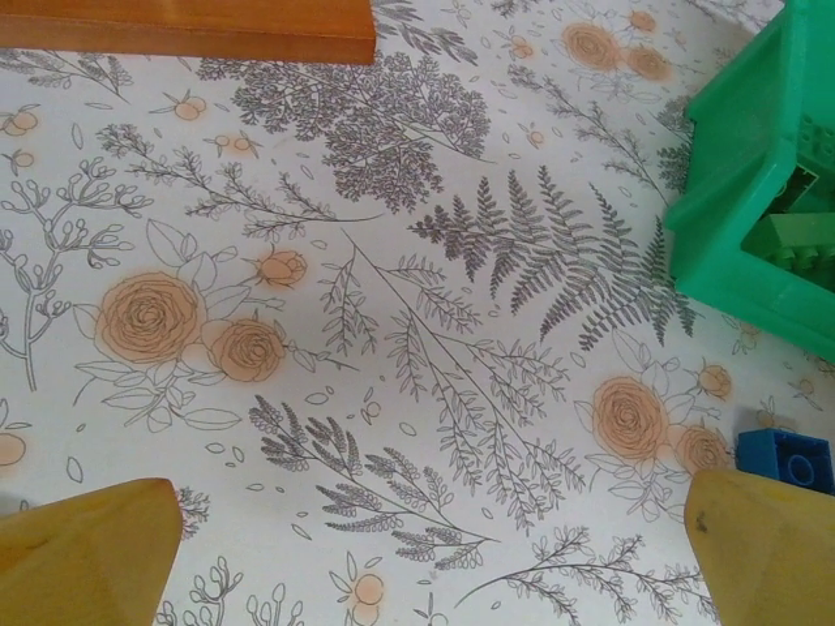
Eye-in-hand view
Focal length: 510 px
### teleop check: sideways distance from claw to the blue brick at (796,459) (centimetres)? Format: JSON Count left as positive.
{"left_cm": -16.9}

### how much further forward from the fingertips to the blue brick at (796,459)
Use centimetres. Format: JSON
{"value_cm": 10.9}

